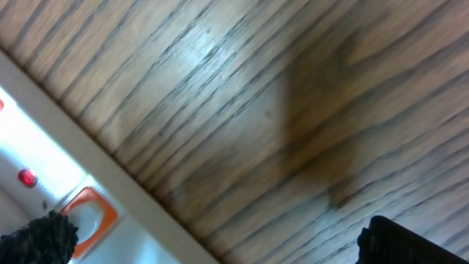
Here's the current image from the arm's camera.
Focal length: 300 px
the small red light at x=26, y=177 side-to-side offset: Left 0.06 m
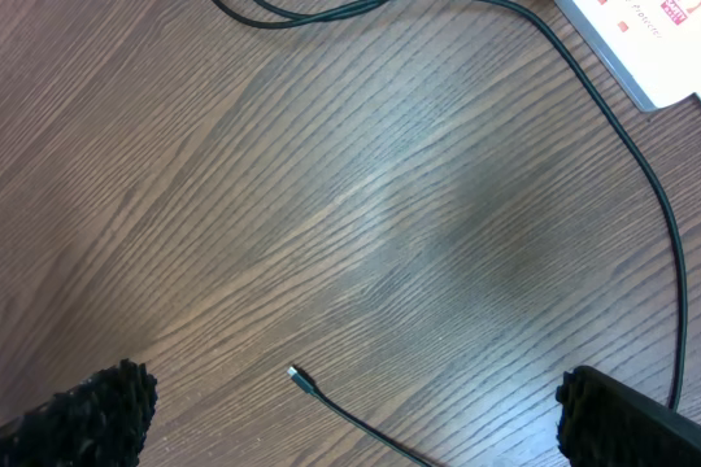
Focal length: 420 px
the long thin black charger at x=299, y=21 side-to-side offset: Left 0.05 m
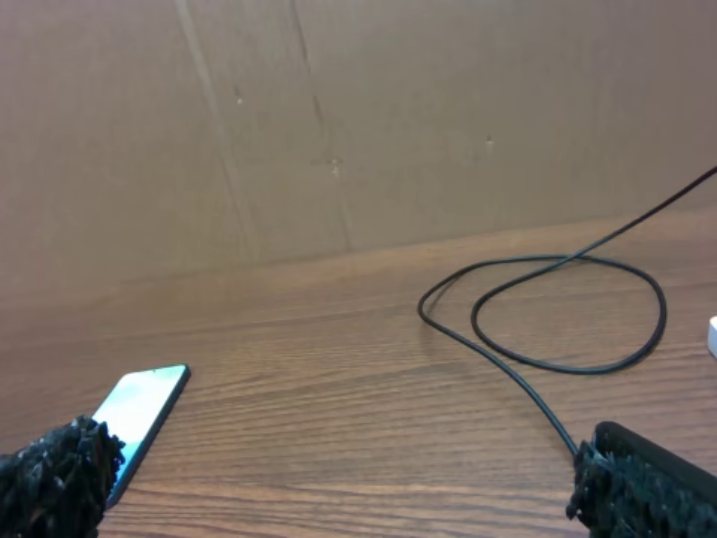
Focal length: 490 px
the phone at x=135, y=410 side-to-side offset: Left 0.19 m
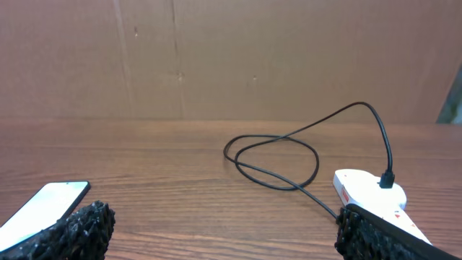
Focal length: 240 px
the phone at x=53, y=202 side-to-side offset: Left 0.27 m
